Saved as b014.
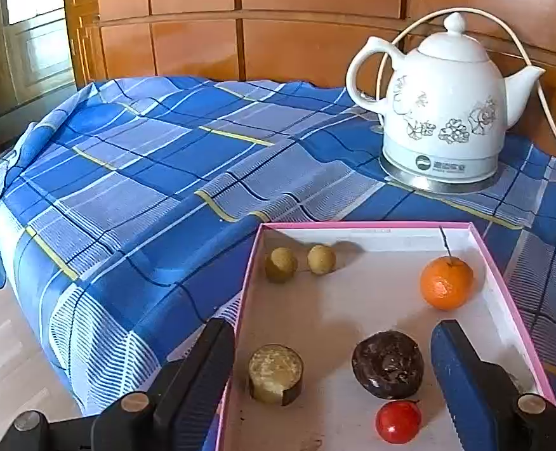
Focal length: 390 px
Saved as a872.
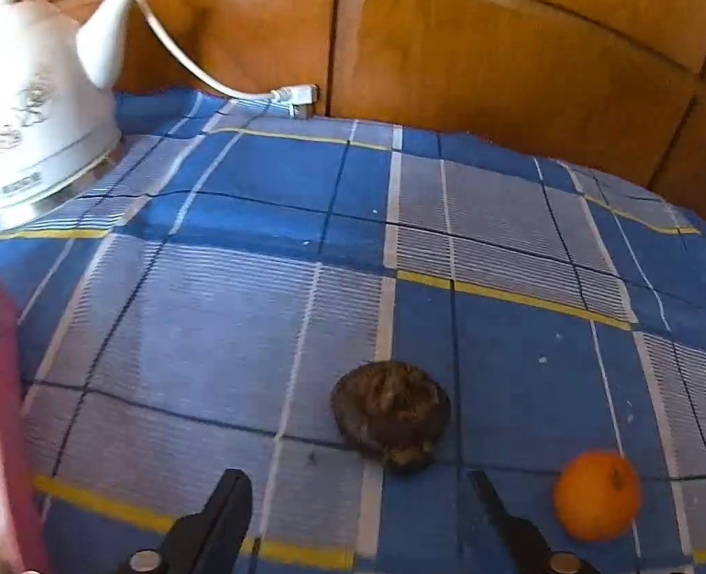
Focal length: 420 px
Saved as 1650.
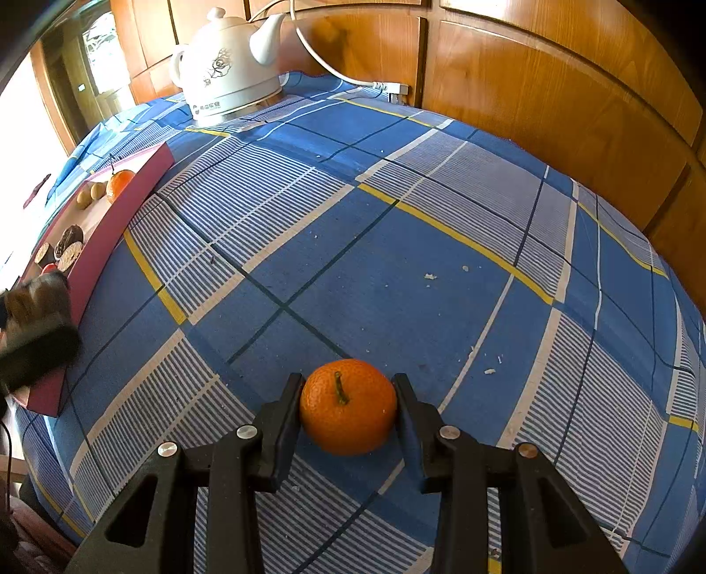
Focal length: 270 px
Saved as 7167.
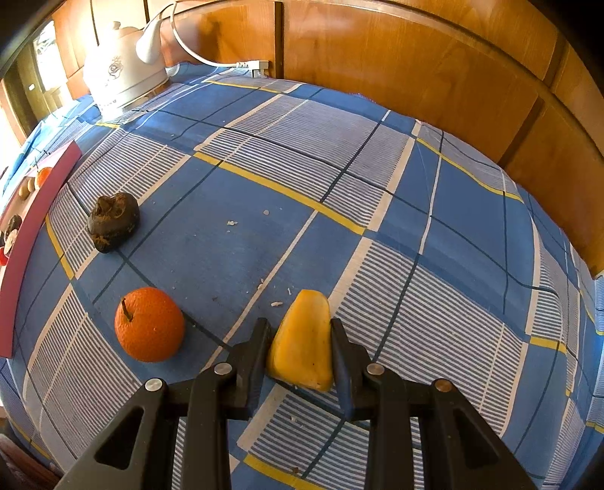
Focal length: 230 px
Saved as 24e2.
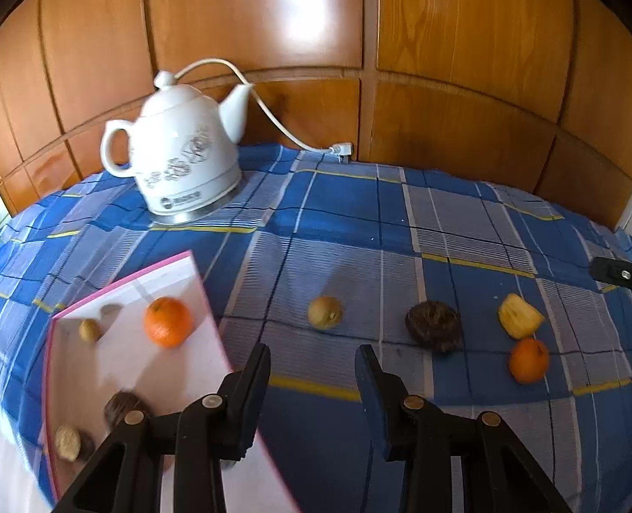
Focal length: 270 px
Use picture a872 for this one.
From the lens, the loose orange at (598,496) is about 13.0 centimetres away.
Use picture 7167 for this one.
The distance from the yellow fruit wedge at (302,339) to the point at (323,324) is 1.3 centimetres.
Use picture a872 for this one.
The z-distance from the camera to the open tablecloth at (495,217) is 30.0 centimetres.
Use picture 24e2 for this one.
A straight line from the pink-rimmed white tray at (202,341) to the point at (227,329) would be 2.4 centimetres long.
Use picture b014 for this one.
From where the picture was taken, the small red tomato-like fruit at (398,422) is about 18.3 centimetres away.
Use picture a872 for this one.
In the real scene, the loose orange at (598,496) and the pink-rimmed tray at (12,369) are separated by 27.4 centimetres, point to point.
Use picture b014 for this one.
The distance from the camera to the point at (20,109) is 321.5 centimetres.
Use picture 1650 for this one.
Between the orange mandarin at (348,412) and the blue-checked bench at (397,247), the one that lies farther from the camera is the blue-checked bench.
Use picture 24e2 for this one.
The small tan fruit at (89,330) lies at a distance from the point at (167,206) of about 18.4 centimetres.
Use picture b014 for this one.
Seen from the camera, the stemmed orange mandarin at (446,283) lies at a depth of 25.9 centimetres.
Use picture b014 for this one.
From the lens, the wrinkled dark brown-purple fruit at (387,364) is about 21.3 centimetres away.
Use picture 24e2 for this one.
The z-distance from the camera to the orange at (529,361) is 15.0 centimetres.
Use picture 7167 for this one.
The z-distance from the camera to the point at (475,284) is 13.7 centimetres.
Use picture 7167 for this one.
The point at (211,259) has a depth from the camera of 13.9 centimetres.
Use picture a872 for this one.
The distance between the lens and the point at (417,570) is 13.1 centimetres.
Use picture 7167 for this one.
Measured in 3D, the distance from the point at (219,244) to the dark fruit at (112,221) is 8.5 centimetres.
